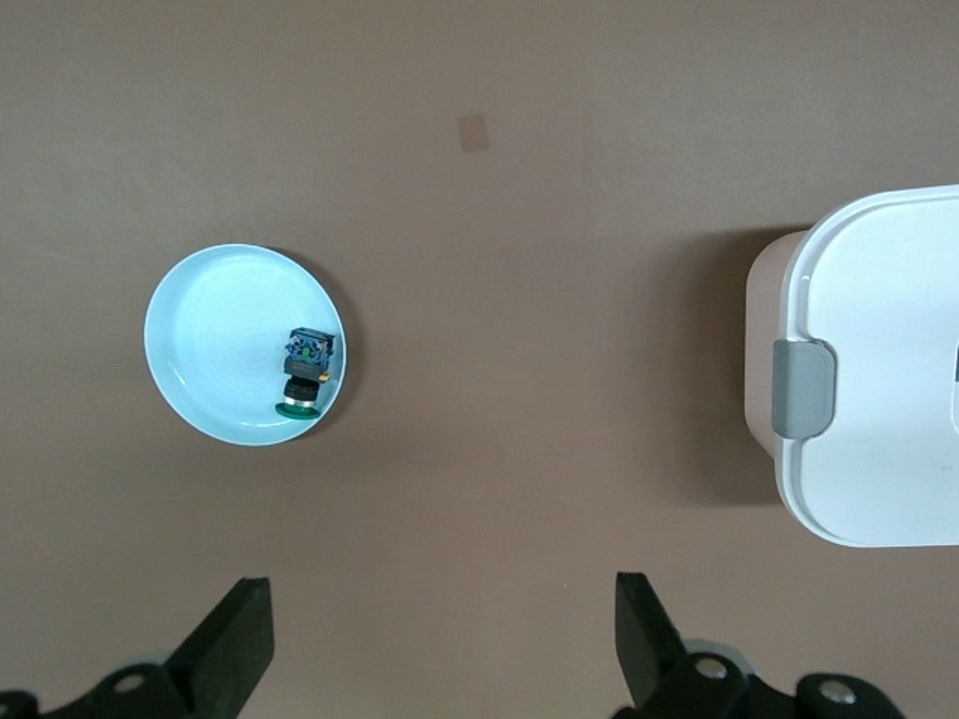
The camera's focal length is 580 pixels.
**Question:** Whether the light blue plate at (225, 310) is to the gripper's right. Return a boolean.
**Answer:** False

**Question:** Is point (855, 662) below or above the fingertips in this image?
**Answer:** In the image, point (855, 662) is below the fingertips.

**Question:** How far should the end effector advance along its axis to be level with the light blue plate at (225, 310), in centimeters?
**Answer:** Looks like 37.6cm.

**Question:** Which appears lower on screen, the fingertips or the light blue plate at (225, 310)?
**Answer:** In the photo, the fingertips appear lower than the light blue plate at (225, 310).

